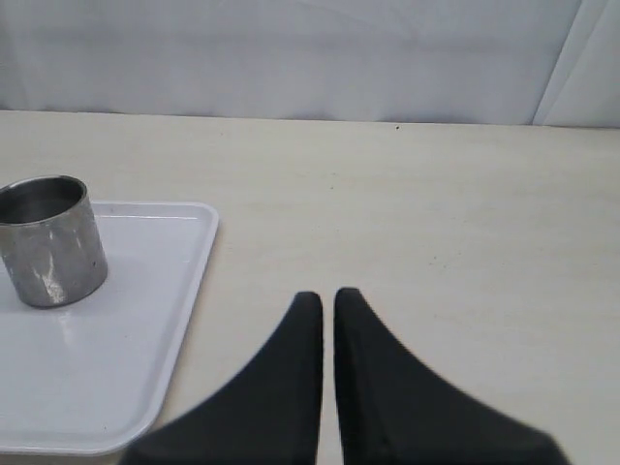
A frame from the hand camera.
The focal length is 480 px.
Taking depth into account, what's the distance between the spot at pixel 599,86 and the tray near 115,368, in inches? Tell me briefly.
That's roughly 27.3 in.
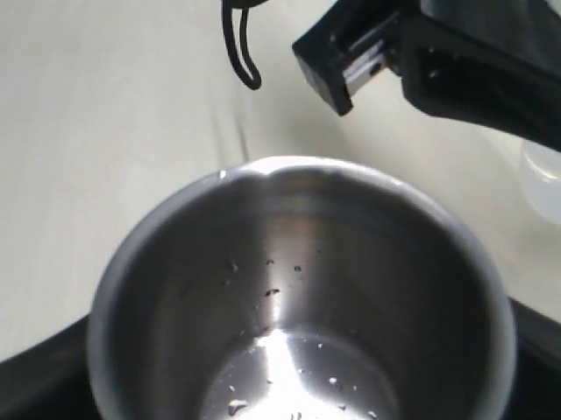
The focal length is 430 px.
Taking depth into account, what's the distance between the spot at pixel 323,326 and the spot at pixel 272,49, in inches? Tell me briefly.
That's roughly 11.4 in.
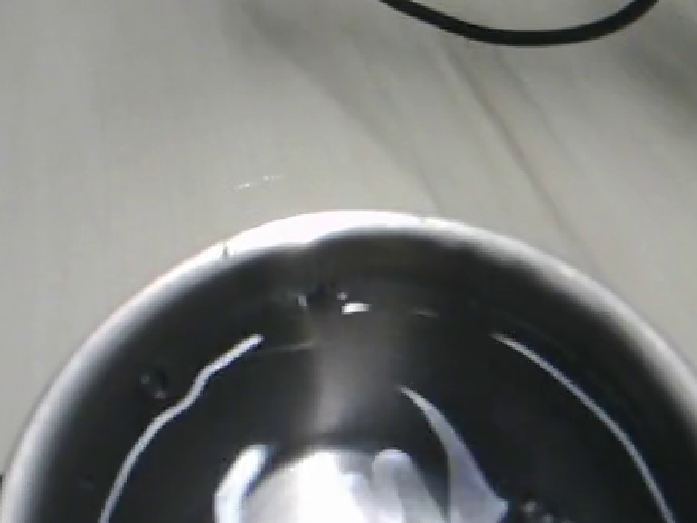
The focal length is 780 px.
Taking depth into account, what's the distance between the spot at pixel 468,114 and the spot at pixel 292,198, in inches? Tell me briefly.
That's roughly 2.7 in.
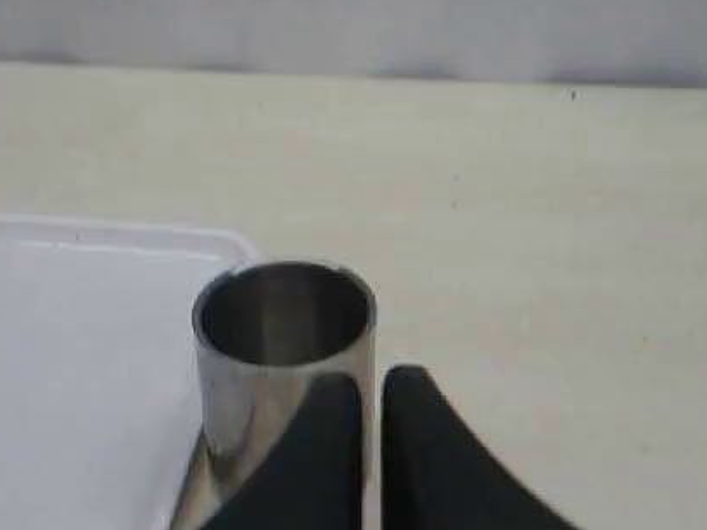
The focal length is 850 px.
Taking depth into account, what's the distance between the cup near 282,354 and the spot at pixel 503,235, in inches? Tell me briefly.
That's roughly 7.4 in.
